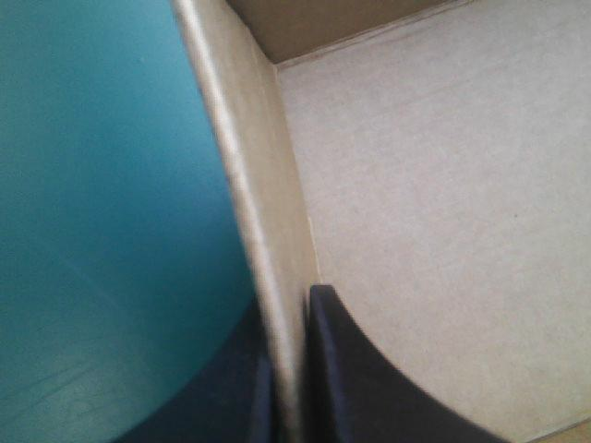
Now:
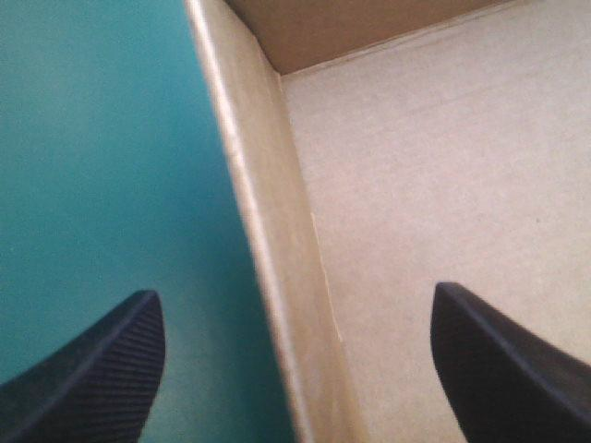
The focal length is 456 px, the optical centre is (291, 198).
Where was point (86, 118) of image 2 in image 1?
[30, 138]
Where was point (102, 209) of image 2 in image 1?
[47, 212]
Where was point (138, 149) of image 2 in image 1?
[76, 161]
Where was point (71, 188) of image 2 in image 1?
[19, 196]
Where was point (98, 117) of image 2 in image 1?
[41, 136]
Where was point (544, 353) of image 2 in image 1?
on the gripper
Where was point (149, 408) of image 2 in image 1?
on the gripper
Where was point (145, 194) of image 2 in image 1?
[84, 197]
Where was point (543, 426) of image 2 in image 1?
on the gripper
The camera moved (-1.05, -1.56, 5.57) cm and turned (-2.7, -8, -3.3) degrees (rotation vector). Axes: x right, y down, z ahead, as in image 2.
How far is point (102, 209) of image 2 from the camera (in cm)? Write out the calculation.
Match in image 1: (47, 212)
Lens distortion: small
Corrected for the turn = (47, 212) rotated by (2.7, 8, 3.3) degrees = (124, 179)
Shift in y = 179 - 209 = -30 px
Pixels from centre = 179 - 198 = -19 px
Depth = (focal length * move down - pixels from centre * move ahead) / shift = (456 * (-1.56) - (-19) * 5.57) / (-30) = (-711.36 - (-105.83)) / (-30) = -605.53 / (-30) = 20.2 cm
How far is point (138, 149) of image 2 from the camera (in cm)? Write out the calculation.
Match in image 1: (76, 161)
Lens distortion: small
Corrected for the turn = (76, 161) rotated by (2.7, 8, 3.3) degrees = (151, 132)
Shift in y = 132 - 149 = -17 px
Pixels from centre = 132 - 198 = -66 px
Depth = (focal length * move down - pixels from centre * move ahead) / shift = (456 * (-1.56) - (-66) * 5.57) / (-17) = (-711.36 - (-367.62)) / (-17) = -343.74 / (-17) = 20.2 cm
